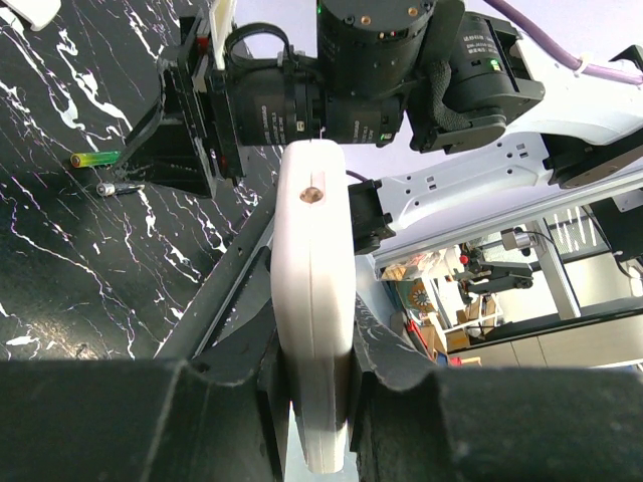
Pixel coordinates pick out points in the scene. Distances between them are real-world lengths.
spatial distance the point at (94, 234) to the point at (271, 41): 21.8 inches
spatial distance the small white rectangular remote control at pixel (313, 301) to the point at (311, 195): 0.9 inches
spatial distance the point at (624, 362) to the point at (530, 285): 143.4 inches
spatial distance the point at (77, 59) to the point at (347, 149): 21.9 inches
